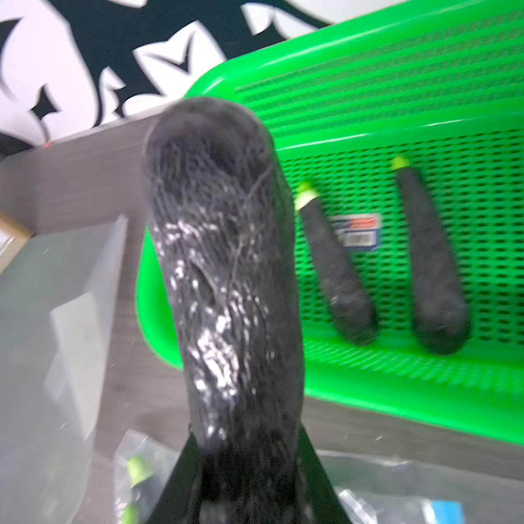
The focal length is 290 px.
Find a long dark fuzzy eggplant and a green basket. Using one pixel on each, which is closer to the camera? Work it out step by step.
Long dark fuzzy eggplant: pixel (439, 304), depth ≈ 20.4 cm
Green basket: pixel (462, 86), depth ≈ 24.1 cm
Comparison: 20.4 < 24.1
Answer: long dark fuzzy eggplant
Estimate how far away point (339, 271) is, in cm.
24.5
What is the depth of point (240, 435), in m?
0.060
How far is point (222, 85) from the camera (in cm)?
28.2
